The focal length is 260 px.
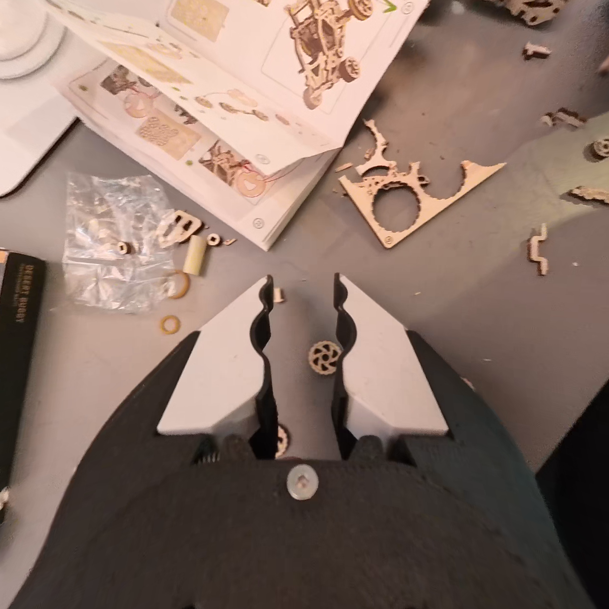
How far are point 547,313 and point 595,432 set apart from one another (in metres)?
0.075

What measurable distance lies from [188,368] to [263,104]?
169mm

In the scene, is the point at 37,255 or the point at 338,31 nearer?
the point at 338,31

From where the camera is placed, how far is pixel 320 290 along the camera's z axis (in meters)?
0.171

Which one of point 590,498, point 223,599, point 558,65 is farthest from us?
point 558,65

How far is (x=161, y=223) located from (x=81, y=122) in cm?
10.3

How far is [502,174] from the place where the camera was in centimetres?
17.0

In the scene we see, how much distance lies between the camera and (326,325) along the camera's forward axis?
0.169 metres

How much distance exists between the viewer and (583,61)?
172 mm

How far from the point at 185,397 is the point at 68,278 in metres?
0.176

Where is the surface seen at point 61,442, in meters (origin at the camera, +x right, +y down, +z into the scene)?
(-0.164, 0.093, 0.172)

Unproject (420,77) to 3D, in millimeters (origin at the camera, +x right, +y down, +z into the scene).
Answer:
(80, -157, 177)

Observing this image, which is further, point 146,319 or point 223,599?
point 146,319

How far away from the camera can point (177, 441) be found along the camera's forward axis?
2.35 inches

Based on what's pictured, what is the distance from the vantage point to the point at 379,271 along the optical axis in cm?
17.0

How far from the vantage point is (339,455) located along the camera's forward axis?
6.44 inches

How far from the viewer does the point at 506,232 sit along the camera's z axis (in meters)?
0.167

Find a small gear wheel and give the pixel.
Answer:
(324, 356)
